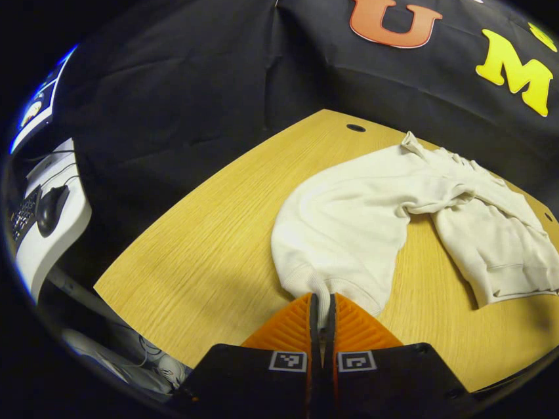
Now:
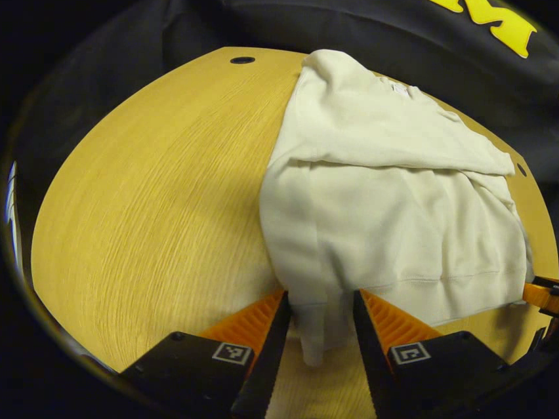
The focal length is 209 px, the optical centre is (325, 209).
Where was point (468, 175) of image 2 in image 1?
[524, 218]
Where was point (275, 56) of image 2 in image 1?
[377, 129]
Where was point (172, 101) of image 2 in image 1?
[335, 149]
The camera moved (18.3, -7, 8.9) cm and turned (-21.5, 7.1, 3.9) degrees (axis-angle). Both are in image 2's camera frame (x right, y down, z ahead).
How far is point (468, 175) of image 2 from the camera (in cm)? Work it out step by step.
Same point in image 1: (524, 218)
Lens distortion: too large to triangulate
Depth ~ 22.5 cm
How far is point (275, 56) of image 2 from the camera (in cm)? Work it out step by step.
Same point in image 1: (377, 129)
Lens distortion: too large to triangulate
Depth ~ 34.2 cm
